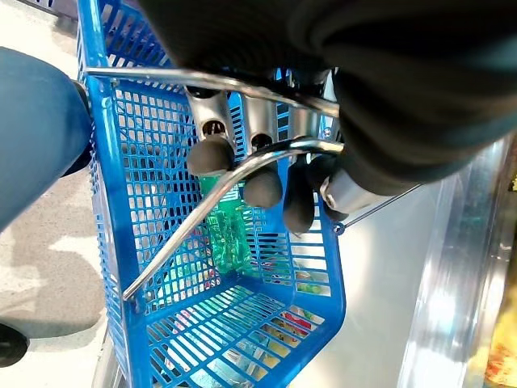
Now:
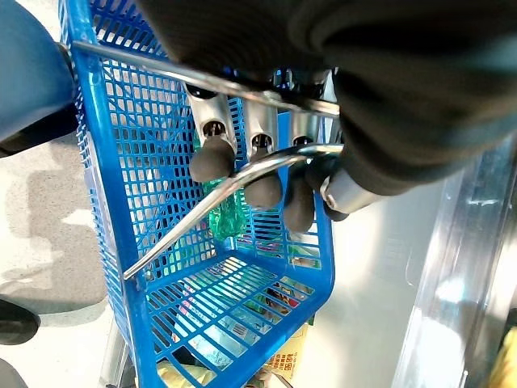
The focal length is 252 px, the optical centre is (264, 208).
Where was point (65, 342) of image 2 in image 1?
[52, 365]
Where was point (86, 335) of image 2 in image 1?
[74, 358]
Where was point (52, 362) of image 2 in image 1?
[39, 386]
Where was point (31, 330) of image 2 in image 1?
[20, 350]
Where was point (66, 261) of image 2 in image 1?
[59, 280]
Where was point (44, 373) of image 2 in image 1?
out of view
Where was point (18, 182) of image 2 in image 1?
hidden
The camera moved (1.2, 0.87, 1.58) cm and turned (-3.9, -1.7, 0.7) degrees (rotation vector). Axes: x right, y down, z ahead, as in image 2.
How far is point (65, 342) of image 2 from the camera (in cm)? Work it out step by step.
Same point in image 1: (52, 365)
Lens distortion: small
Without the rotation = (52, 365) rotated by (3.9, 1.7, -0.7) degrees = (74, 341)
Parallax in x = 74 - 65 = 9 px, too small to triangulate
Depth ≈ 70.8 cm
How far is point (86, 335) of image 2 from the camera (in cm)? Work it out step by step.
Same point in image 1: (74, 358)
Lens distortion: small
Without the rotation = (74, 358) rotated by (3.9, 1.7, -0.7) degrees = (94, 335)
Parallax in x = 94 - 86 = 8 px, too small to triangulate
Depth ≈ 73.6 cm
